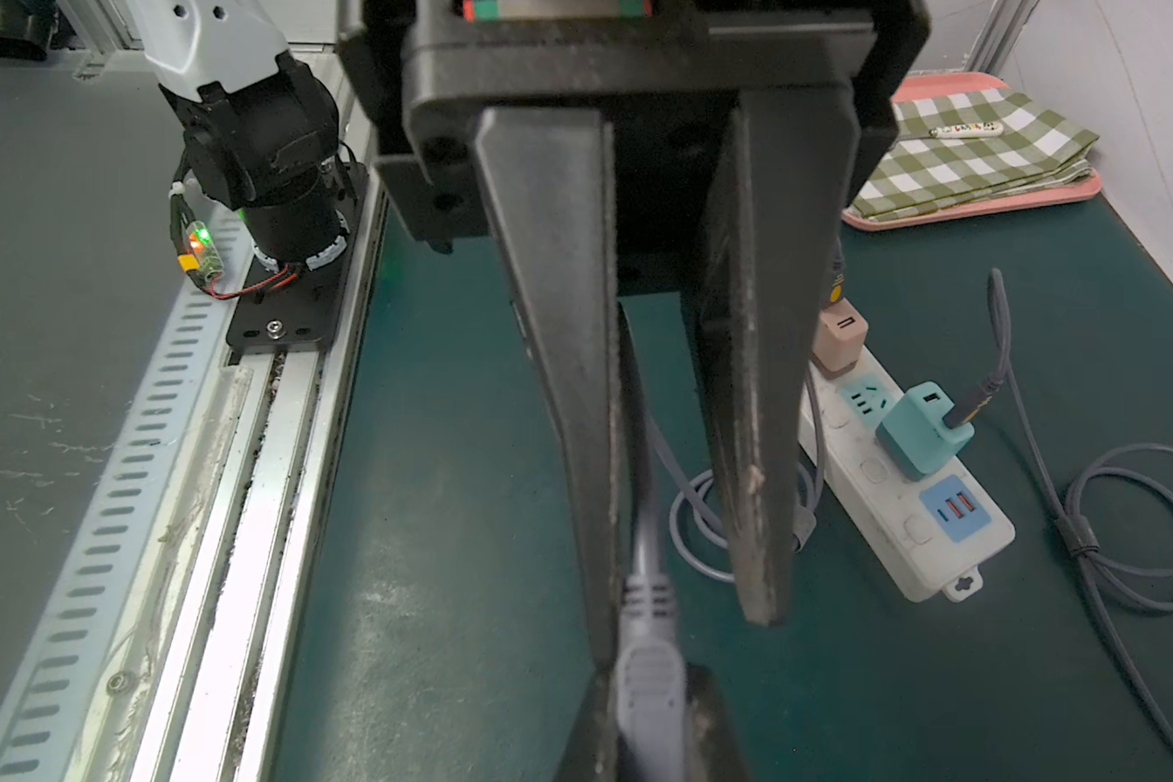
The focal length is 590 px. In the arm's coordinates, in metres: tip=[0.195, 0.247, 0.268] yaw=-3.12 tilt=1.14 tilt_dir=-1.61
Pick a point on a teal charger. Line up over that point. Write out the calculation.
Teal charger: pixel (916, 433)
Where the gripper would land: (646, 707)
Error right in the image ≈ 0.196 m
Error up in the image ≈ 0.186 m
Image right, in the arm's axes = (cos(yaw), sin(yaw)) = (cos(-3.12), sin(-3.12)) = (-1.000, -0.022)
Image up, in the arm's axes = (-sin(yaw), cos(yaw)) = (0.022, -1.000)
Move = error right × image right + error up × image up = 0.196 × (-1.000, -0.022) + 0.186 × (0.022, -1.000) = (-0.192, -0.190) m
Goal = tip + move = (0.195, 0.247) + (-0.192, -0.190) = (0.003, 0.057) m
Distance to move = √((-0.192)² + (-0.190)²) = 0.270 m
Lined up before moving (within 0.02 m)? 0.270 ≥ 0.02, so no
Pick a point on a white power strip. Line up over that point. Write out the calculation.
White power strip: pixel (954, 551)
Where the gripper would land: (646, 707)
Error right in the image ≈ 0.221 m
Error up in the image ≈ 0.129 m
Image right, in the arm's axes = (cos(yaw), sin(yaw)) = (cos(-3.12), sin(-3.12)) = (-1.000, -0.022)
Image up, in the arm's axes = (-sin(yaw), cos(yaw)) = (0.022, -1.000)
Move = error right × image right + error up × image up = 0.221 × (-1.000, -0.022) + 0.129 × (0.022, -1.000) = (-0.218, -0.134) m
Goal = tip + move = (0.195, 0.247) + (-0.218, -0.134) = (-0.023, 0.113) m
Distance to move = √((-0.218)² + (-0.134)²) = 0.256 m
Lined up before moving (within 0.02 m)? 0.256 ≥ 0.02, so no
